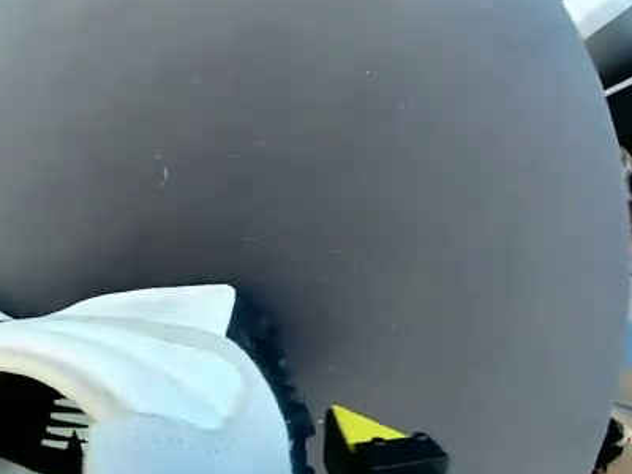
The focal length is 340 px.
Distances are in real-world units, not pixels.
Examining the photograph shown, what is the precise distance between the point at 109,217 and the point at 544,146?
0.849ft

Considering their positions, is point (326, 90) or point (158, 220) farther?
point (326, 90)

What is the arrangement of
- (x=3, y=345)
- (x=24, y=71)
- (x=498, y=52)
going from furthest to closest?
(x=498, y=52), (x=24, y=71), (x=3, y=345)

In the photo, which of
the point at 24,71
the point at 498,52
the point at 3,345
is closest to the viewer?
the point at 3,345

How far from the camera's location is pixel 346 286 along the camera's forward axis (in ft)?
0.486

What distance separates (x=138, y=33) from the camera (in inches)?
5.92

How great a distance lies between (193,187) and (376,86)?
0.107 m

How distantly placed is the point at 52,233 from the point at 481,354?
23.1 centimetres

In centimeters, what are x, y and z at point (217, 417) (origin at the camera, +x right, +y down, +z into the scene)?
(-2.0, 3.8, 6.0)

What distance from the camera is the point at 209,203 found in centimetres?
14.4

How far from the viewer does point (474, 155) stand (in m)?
0.168

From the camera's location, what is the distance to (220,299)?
12.4 centimetres

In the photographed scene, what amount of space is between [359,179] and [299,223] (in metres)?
0.036

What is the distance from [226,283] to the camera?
0.460 feet

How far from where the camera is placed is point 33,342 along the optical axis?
57mm

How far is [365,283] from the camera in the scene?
15.0 centimetres

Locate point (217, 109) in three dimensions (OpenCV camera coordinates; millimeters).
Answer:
(-46, -63, 150)

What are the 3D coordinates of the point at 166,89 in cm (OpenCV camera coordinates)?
(-7.3, -7.9, 14.8)

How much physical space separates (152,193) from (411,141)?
129mm

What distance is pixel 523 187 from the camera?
172 millimetres

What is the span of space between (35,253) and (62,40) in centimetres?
14.4

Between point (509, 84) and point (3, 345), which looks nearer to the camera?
point (3, 345)

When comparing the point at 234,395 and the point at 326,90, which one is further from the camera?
the point at 326,90
